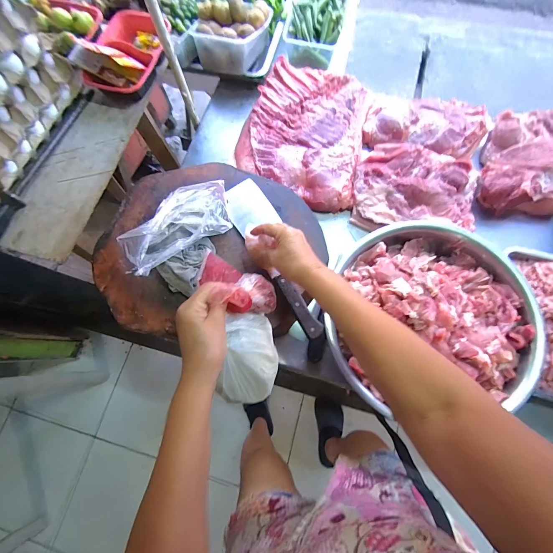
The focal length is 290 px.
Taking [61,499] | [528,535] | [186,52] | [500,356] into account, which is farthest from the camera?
[61,499]

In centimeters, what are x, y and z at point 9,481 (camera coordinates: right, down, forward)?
(-107.0, 82.1, 116.1)

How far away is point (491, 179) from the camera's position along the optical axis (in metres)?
0.68

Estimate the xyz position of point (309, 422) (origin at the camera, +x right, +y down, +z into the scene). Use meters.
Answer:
(0.136, 0.598, 1.184)

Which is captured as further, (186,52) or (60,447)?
(60,447)

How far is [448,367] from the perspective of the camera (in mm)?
304

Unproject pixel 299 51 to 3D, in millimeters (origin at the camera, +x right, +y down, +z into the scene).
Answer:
(66, -648, 835)

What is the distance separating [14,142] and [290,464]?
4.219 ft

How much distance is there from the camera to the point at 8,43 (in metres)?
0.50

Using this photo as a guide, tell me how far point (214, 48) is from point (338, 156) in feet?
1.44

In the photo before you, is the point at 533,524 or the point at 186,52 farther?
the point at 186,52

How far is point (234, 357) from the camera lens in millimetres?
397

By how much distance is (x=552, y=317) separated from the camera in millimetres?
565

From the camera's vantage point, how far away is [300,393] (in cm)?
122.0

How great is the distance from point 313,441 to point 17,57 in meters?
1.38

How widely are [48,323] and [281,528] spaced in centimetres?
104.7

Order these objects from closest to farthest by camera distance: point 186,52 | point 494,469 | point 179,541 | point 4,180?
1. point 494,469
2. point 179,541
3. point 4,180
4. point 186,52

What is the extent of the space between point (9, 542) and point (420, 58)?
9.867ft

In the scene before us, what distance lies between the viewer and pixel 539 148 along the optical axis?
0.67m

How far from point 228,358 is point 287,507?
1.048 feet

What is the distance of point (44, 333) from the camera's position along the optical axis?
1.05 meters

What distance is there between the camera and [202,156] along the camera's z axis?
0.78 metres
